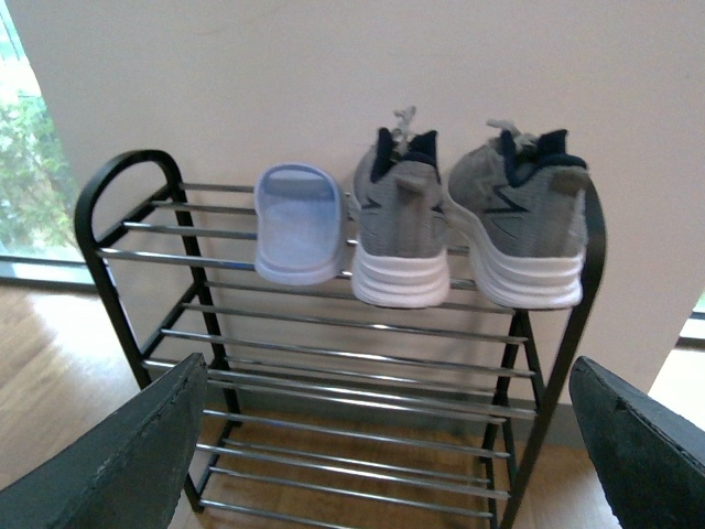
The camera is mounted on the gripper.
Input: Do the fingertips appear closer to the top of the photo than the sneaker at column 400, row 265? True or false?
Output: False.
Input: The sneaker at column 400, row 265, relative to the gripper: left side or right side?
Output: Right.
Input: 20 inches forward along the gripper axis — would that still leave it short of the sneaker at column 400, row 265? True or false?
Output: False.
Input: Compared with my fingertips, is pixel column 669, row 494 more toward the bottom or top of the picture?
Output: Bottom.
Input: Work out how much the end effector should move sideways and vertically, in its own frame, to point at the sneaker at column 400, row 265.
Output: 1.2 inches right, 4.1 inches down.
